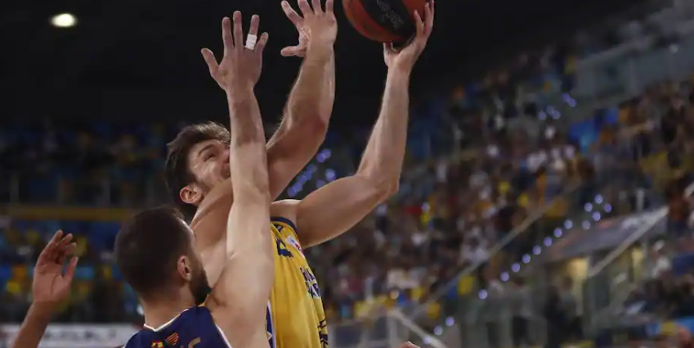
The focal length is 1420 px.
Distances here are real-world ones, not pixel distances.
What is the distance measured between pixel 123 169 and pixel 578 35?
7427 millimetres

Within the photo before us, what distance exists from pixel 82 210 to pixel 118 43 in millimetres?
2603

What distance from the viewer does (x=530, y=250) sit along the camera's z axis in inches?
607

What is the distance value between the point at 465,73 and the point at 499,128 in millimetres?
2865

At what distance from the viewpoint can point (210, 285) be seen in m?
3.39

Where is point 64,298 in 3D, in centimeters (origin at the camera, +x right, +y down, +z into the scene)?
(-60, 26, 301)

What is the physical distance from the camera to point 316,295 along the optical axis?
12.5 ft

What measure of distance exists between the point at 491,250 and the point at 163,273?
1344 centimetres

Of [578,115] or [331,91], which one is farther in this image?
[578,115]

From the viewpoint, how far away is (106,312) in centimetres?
1772

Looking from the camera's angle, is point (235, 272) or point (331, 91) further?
point (331, 91)

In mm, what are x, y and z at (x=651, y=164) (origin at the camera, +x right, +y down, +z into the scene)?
(3252, -96, 15195)

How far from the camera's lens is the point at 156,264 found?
3043mm

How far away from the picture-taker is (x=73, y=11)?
780 inches

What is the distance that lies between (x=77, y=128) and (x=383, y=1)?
19482mm

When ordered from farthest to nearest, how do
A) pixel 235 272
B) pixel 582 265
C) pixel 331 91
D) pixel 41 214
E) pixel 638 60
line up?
pixel 41 214
pixel 638 60
pixel 582 265
pixel 331 91
pixel 235 272

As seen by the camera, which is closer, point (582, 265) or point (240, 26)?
point (240, 26)

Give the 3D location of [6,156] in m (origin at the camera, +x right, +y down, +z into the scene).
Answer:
(-5.24, -0.26, 21.72)

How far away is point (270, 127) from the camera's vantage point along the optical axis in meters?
22.0

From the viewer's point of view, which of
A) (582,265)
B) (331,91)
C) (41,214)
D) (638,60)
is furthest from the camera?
(41,214)

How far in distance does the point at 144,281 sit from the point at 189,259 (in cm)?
11

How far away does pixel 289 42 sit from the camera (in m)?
21.2

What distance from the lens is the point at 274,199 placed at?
4008mm
